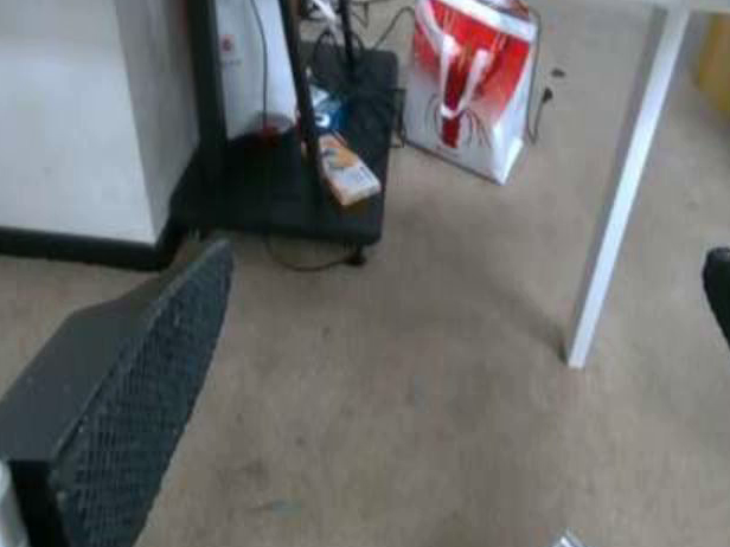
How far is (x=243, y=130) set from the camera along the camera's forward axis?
1234 mm

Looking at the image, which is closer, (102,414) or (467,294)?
(102,414)

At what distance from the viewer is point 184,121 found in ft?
3.935

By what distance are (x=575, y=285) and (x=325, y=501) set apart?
2.088 feet

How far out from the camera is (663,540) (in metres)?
0.826

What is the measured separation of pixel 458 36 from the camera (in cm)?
130.7

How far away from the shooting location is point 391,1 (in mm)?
2091

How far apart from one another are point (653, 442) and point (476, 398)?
0.301 metres

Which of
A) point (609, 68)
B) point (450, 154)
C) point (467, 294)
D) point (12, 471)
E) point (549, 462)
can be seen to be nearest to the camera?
point (12, 471)

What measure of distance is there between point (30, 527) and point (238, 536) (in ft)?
2.651

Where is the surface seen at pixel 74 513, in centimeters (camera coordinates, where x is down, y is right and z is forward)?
(2.1, -3.4, 7.3)

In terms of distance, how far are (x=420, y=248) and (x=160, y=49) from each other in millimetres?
585

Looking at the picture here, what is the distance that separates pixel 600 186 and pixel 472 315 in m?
0.558

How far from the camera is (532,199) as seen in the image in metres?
1.379

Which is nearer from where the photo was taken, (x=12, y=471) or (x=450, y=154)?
(x=12, y=471)

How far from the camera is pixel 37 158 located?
1055 mm

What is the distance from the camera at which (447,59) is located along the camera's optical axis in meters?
1.324

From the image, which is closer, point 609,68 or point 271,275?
point 271,275

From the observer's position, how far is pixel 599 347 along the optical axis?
1.076 meters

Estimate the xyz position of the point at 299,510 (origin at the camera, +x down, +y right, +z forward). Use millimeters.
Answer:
(257, -92, 856)

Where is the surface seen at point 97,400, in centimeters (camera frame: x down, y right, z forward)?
(1.2, -3.4, 7.7)

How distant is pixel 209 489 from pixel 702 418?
828 millimetres

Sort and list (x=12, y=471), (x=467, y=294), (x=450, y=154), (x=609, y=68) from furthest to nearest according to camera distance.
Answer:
(x=609, y=68), (x=450, y=154), (x=467, y=294), (x=12, y=471)
